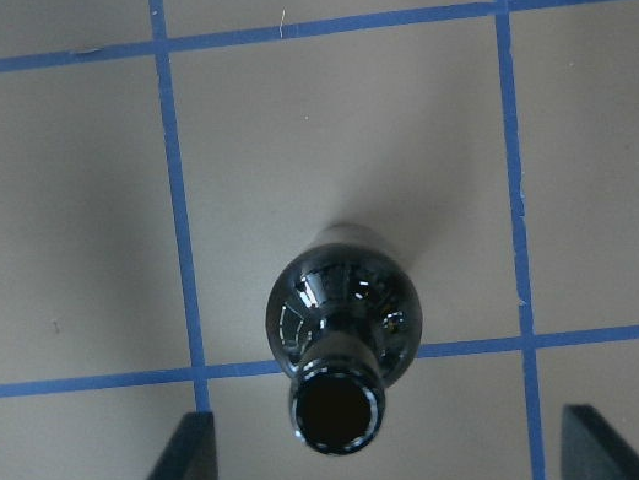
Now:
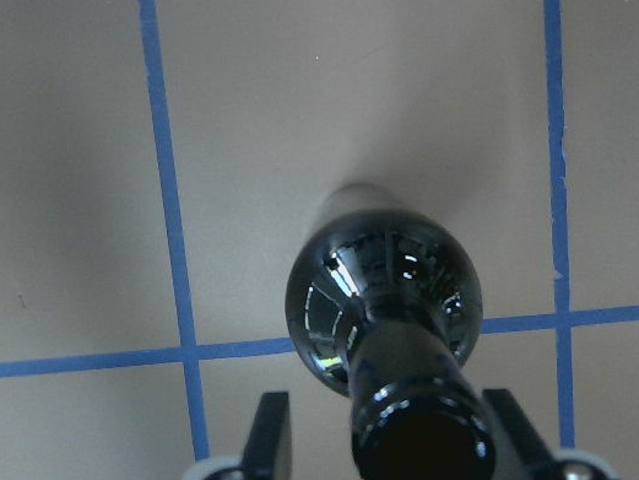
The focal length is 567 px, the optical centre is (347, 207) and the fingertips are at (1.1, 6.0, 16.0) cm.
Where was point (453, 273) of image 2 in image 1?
[397, 296]
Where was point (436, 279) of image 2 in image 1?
[382, 300]
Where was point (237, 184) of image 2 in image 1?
[239, 225]
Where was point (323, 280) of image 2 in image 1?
[293, 300]
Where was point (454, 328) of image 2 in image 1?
[393, 338]
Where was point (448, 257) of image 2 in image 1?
[394, 283]
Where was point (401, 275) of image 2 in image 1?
[354, 295]
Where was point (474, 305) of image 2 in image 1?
[413, 320]
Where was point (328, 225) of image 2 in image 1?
[300, 255]
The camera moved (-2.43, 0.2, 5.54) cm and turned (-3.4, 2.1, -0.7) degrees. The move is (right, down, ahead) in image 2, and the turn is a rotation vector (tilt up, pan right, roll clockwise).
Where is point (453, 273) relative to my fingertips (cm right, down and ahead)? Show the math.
Match in image 1: (397, 296)
Lens distortion: small
With the camera's turn undone = (397, 296) rotated by (3.4, -2.1, 0.7) degrees = (375, 262)
Disparity in x = 375 − 453 = -78 px
Pixels from centre = 375 − 347 = 28 px
Depth = (focal length × move right − pixels from centre × move ahead) ÷ disparity = (567 × (-2.43) − 28 × 5.54) ÷ (-78) = (-1377.81 − 155.12) ÷ (-78) = -1532.93 ÷ (-78) = 19.7 cm
Right of the camera = (x − centre x) × depth ÷ focal length = (453 − 347) × 19.7 ÷ 567 = 3.7 cm
Down from the camera = (y − centre y) × depth ÷ focal length = (273 − 207) × 19.7 ÷ 567 = 2.3 cm
From the fingertips = (right, down, depth) − fingertips = (3.7, 2.3, 19.7) − (1.1, 6.0, 16.0) = (2.6, -3.7, 3.7) cm
Between the fingers? no
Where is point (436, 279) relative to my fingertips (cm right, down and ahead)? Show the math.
Match in image 1: (382, 300)
Lens distortion: small
With the camera's turn undone = (382, 300) rotated by (3.4, -2.1, 0.7) degrees = (360, 266)
Disparity in x = 360 − 436 = -76 px
Pixels from centre = 360 − 347 = 13 px
Depth = (focal length × move right − pixels from centre × move ahead) ÷ disparity = (567 × (-2.43) − 13 × 5.54) ÷ (-76) = (-1377.81 − 72.02) ÷ (-76) = -1449.83 ÷ (-76) = 19.1 cm
Right of the camera = (x − centre x) × depth ÷ focal length = (436 − 347) × 19.1 ÷ 567 = 3.0 cm
Down from the camera = (y − centre y) × depth ÷ focal length = (279 − 207) × 19.1 ÷ 567 = 2.4 cm
From the fingertips = (right, down, depth) − fingertips = (3.0, 2.4, 19.1) − (1.1, 6.0, 16.0) = (1.9, -3.6, 3.1) cm
Between the fingers? no
